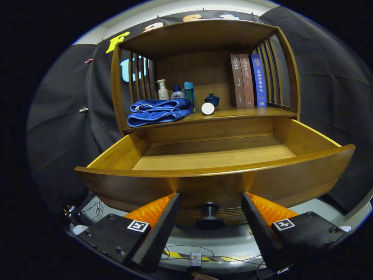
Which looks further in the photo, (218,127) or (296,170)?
(218,127)

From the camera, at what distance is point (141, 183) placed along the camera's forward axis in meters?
0.140

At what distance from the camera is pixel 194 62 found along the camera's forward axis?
1.772ft

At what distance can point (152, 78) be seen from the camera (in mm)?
584

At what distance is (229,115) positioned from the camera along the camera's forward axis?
12.05 inches

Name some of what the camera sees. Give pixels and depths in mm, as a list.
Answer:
- small blue lidded cup [212,99]: 490 mm
- wooden drawer [216,183]: 121 mm
- countertop [255,112]: 306 mm
- folded blue towel [158,111]: 346 mm

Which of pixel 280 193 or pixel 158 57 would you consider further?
pixel 158 57

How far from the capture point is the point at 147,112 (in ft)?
1.158

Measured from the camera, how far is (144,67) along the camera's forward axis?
51.2cm

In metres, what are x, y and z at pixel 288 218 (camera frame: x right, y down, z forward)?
(0.074, 0.069, 0.054)

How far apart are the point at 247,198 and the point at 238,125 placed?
13.09 inches

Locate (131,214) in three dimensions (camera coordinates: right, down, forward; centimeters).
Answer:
(-5.4, 7.4, 8.7)

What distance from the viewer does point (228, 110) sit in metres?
0.392

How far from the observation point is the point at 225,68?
52.3 cm

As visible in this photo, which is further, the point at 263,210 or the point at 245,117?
the point at 245,117

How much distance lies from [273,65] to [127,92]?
1.077m

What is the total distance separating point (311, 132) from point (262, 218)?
0.258 meters

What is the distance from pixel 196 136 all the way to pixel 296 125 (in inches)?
12.36
